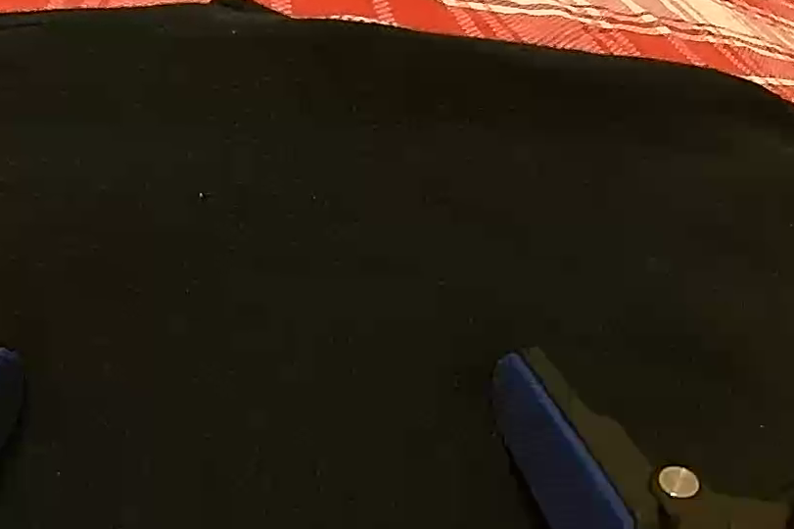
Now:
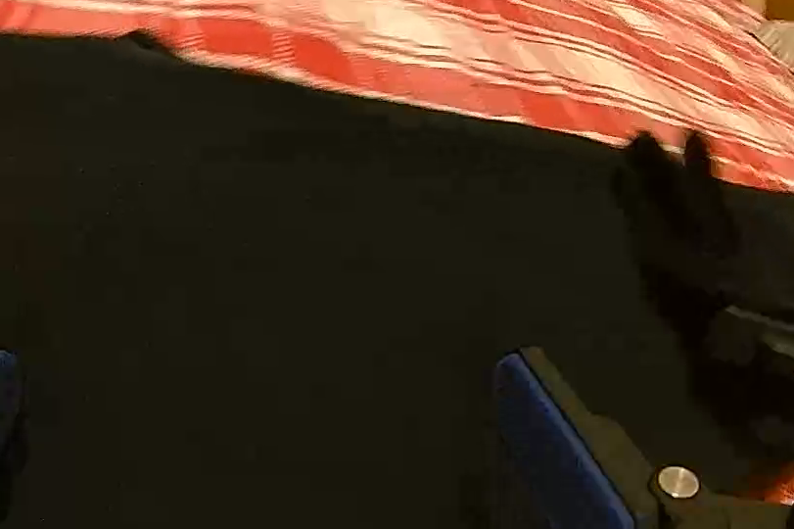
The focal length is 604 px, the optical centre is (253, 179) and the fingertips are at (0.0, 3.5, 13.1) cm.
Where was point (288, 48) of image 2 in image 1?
[385, 4]
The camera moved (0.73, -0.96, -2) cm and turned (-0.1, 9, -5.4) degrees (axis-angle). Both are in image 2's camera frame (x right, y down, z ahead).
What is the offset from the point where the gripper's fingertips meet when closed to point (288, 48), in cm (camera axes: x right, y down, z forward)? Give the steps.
Match in image 1: (385, 4)
Lens distortion: too large to triangulate
Estimated depth: about 25.3 cm
Right of the camera = (x - centre x) * depth / focal length = (288 - 253) * 25.3 / 604 = 1.5 cm
Down from the camera = (y - centre y) * depth / focal length = (48 - 179) * 25.3 / 604 = -5.5 cm
Offset = (right, down, depth) - fingertips = (1.5, -5.5, 25.3) - (0.0, 3.5, 13.1) = (1.5, -9.0, 12.2) cm
Between the fingers? no
